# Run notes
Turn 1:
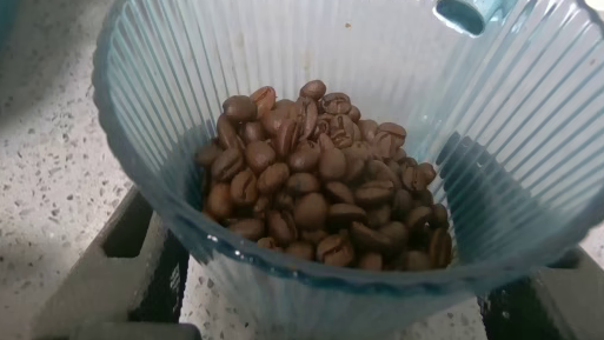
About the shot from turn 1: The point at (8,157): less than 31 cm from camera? Yep.
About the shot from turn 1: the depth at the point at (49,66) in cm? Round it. About 20 cm.
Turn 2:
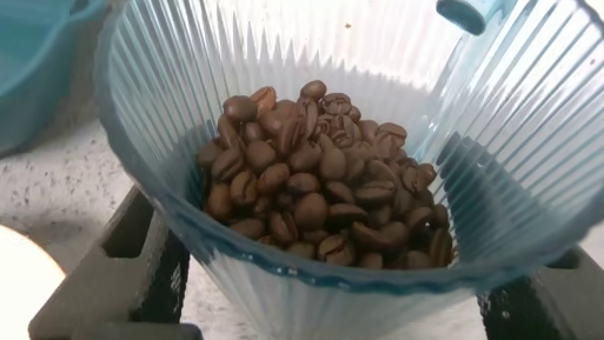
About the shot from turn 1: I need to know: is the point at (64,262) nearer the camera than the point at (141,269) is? Nope.
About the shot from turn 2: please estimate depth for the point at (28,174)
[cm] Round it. About 24 cm.
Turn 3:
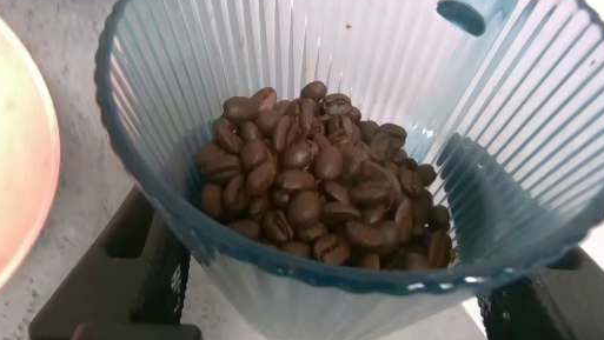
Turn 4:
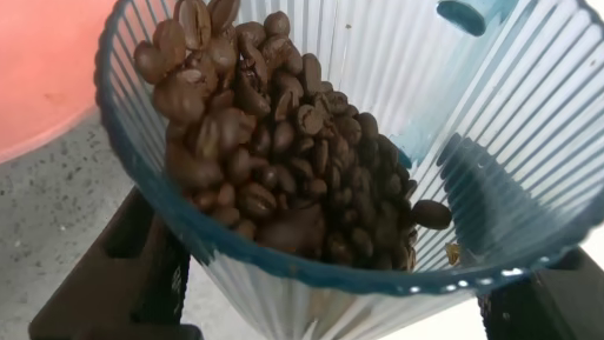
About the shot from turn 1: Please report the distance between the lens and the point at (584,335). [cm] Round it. About 7 cm.
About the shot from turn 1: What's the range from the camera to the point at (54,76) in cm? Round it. About 20 cm.
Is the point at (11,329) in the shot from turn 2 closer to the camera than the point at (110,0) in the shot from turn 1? Yep.
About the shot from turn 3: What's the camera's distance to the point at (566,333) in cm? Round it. About 7 cm.
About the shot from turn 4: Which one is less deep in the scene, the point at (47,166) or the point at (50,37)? The point at (50,37).
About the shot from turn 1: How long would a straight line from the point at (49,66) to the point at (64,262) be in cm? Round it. About 12 cm.
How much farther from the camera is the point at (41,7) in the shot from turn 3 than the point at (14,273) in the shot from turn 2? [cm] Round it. 5 cm.
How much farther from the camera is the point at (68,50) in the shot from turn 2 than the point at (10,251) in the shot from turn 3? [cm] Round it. 10 cm.
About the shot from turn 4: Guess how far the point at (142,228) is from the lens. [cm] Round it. About 8 cm.
